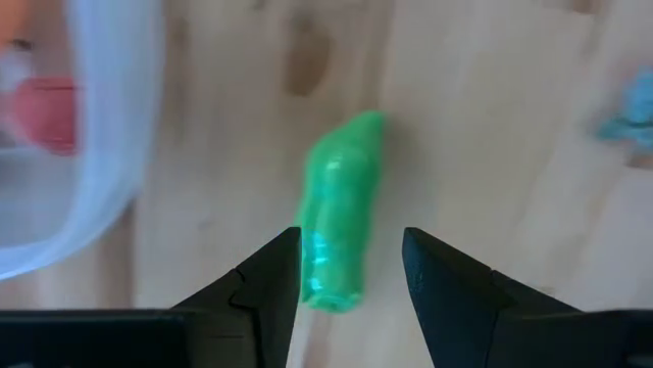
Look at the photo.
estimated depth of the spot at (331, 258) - 12 centimeters
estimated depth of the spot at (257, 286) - 7 centimeters
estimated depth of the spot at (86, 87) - 11 centimeters
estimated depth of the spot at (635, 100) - 13 centimeters
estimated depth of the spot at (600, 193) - 15 centimeters
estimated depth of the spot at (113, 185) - 13 centimeters
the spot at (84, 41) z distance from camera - 11 centimeters
